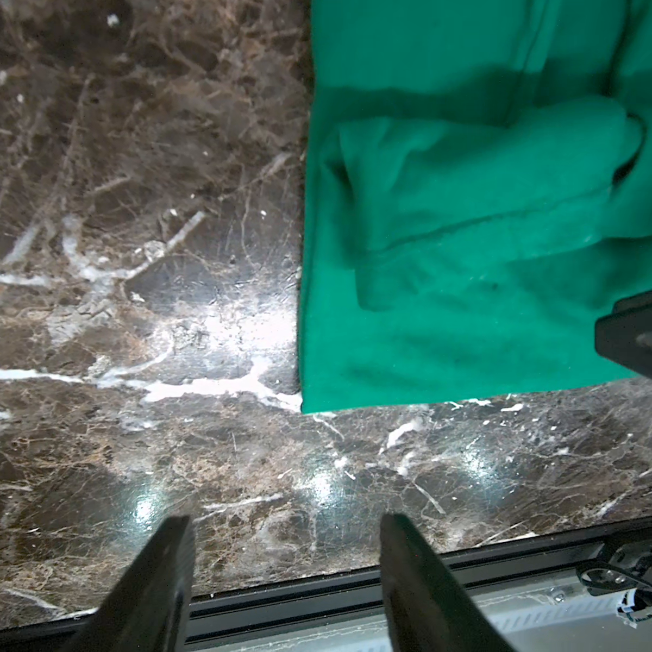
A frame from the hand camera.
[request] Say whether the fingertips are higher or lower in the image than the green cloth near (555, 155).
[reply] lower
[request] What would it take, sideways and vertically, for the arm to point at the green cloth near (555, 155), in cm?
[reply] right by 9.2, then up by 8.1
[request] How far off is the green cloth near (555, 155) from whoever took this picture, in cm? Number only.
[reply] 12.4
